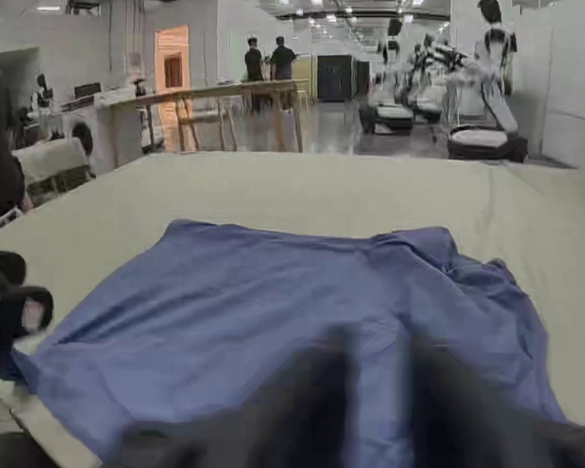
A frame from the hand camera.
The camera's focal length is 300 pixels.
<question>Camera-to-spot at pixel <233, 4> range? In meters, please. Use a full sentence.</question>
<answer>As far as I can tell, the spot at pixel <233, 4> is 5.96 m from the camera.</answer>
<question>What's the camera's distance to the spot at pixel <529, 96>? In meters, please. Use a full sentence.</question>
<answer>Along the camera's viewing axis, the spot at pixel <529, 96> is 2.39 m out.</answer>
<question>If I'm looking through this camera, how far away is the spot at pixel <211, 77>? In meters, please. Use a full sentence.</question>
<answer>The spot at pixel <211, 77> appears at a camera distance of 6.35 m.</answer>
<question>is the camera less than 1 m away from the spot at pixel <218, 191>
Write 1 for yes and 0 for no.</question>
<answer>1</answer>
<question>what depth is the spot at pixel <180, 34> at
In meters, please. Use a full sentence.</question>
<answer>Seen from the camera, the spot at pixel <180, 34> lies at a depth of 6.09 m.</answer>
